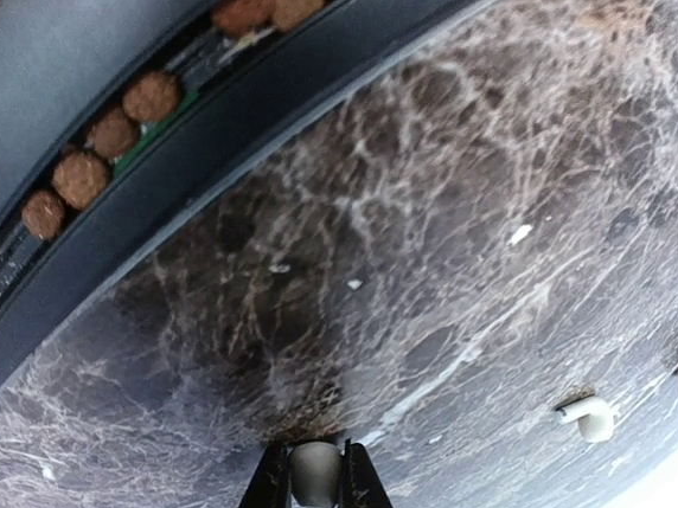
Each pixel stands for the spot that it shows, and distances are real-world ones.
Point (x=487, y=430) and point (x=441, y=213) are 90 mm apart.
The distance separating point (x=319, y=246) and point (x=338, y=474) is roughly 54 mm.
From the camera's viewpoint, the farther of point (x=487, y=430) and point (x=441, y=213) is point (x=487, y=430).
